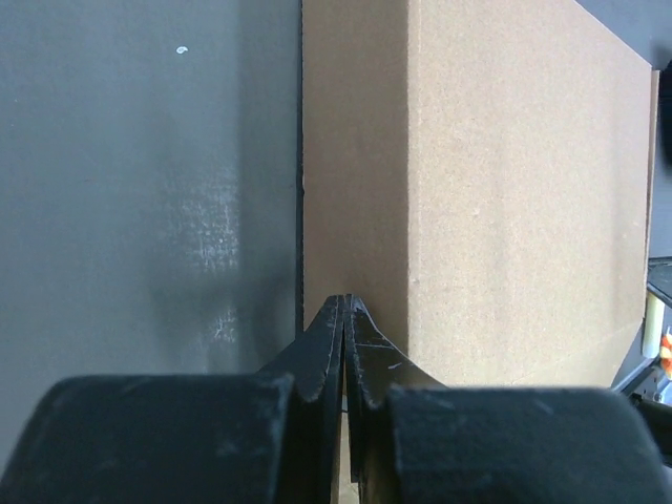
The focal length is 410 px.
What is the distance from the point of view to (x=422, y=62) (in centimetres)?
14.6

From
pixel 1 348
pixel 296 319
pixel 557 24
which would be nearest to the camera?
pixel 1 348

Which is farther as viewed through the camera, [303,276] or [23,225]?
[303,276]

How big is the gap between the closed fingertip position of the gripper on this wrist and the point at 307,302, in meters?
0.03

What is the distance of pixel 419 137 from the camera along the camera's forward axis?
14.6cm

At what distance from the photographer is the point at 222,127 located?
0.516 ft

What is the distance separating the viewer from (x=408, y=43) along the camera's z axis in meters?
0.14

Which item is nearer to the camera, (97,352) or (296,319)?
(97,352)

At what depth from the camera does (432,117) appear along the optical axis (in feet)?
0.49

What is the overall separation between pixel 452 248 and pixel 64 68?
0.14m

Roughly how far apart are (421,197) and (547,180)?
0.362 feet

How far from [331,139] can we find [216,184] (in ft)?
0.16

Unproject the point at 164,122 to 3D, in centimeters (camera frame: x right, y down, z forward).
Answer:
(-6.3, -4.6, 14.4)

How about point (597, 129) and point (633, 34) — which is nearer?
point (597, 129)

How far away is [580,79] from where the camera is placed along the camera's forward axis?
0.24 m

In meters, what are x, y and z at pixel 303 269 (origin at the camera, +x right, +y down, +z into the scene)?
(-0.016, 0.007, 0.180)

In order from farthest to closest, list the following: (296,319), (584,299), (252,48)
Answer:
(584,299) → (296,319) → (252,48)

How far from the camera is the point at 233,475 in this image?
0.096 feet

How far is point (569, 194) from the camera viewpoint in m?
0.24

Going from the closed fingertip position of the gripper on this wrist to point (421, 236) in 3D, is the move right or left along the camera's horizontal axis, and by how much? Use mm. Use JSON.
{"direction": "right", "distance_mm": 28}

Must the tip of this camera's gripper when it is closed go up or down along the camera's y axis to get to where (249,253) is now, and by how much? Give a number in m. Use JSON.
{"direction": "up", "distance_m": 0.019}

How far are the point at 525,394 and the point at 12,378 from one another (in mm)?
147

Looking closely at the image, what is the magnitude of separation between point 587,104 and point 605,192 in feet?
0.21

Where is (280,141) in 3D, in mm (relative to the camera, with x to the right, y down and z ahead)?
(-26, -47, 174)

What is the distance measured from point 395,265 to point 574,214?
6.24 inches

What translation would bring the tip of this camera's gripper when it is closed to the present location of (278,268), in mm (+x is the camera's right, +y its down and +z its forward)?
(-28, -12, 28)

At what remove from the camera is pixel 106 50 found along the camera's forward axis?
0.13 meters
